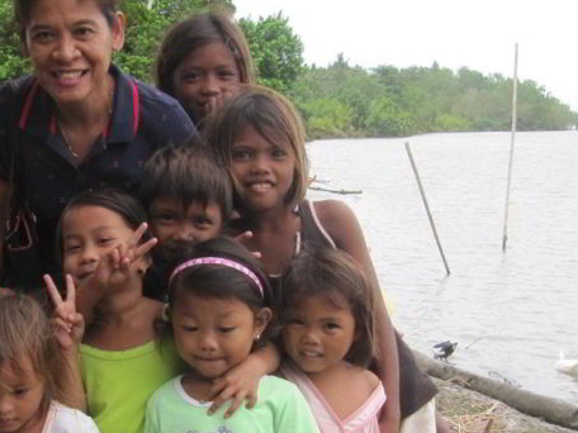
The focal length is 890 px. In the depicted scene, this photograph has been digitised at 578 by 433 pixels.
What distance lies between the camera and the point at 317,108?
5714cm

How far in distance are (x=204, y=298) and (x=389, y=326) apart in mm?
624

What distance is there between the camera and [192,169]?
216 cm

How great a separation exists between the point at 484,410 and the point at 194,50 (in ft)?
18.0

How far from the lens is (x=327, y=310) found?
2110 mm

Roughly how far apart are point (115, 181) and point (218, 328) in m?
0.55

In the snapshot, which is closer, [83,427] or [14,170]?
[83,427]

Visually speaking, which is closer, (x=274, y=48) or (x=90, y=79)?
(x=90, y=79)

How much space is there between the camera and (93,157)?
229cm

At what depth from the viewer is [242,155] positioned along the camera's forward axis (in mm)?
2323

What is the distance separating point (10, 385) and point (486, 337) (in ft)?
39.3

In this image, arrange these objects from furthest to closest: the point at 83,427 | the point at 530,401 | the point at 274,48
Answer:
the point at 274,48 > the point at 530,401 > the point at 83,427

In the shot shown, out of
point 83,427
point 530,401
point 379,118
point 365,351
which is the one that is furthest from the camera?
point 379,118

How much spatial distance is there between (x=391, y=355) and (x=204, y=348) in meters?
0.58

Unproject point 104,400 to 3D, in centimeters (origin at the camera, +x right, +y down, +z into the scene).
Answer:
(-43, 43, 201)

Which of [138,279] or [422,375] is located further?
[422,375]

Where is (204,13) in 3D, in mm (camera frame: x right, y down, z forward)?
(-286, -677, 3027)

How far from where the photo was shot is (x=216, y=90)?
2929mm

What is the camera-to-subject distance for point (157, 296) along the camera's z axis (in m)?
2.23

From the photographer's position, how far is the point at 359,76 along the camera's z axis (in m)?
75.7

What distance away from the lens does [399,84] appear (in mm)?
77836

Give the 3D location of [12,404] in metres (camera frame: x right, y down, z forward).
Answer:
(-0.59, 0.40, 1.82)

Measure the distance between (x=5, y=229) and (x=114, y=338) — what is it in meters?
0.58
